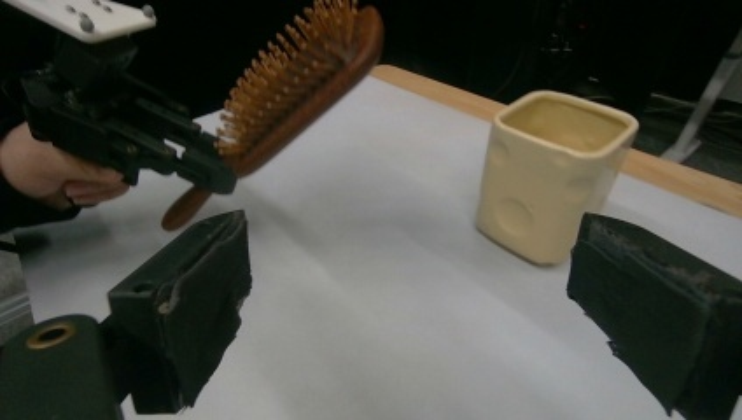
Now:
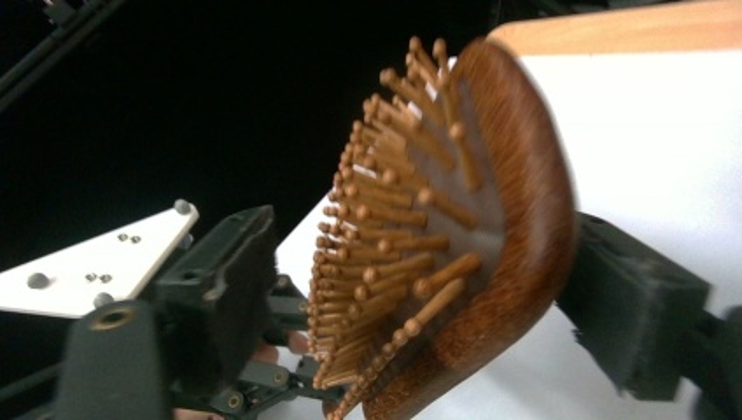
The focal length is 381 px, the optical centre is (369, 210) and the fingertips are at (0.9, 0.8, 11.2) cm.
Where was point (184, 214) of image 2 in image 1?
[146, 17]
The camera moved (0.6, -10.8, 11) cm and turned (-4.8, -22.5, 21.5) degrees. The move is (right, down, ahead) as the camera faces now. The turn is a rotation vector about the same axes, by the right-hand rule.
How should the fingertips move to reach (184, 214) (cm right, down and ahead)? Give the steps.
In image 1: (146, 17)
Lens distortion: small
Corrected for the turn = (146, 17) rotated by (4.8, 22.5, -21.5) degrees = (259, 70)
Shift in y = 70 - 214 = -144 px
Pixels from centre = 70 - 210 = -140 px
Depth = (focal length * move down - pixels from centre * move ahead) / shift = (381 * (-10.8) - (-140) * 11) / (-144) = (-4114.8 - (-1540)) / (-144) = -2574.8 / (-144) = 17.9 cm
Right of the camera = (x - centre x) * depth / focal length = (184 - 369) * 17.9 / 381 = -8.7 cm
Down from the camera = (y - centre y) * depth / focal length = (214 - 210) * 17.9 / 381 = 0.2 cm
From the fingertips = (right, down, depth) - fingertips = (-8.7, 0.2, 17.9) - (0.9, 0.8, 11.2) = (-9.6, -0.6, 6.7) cm
Between the fingers? no
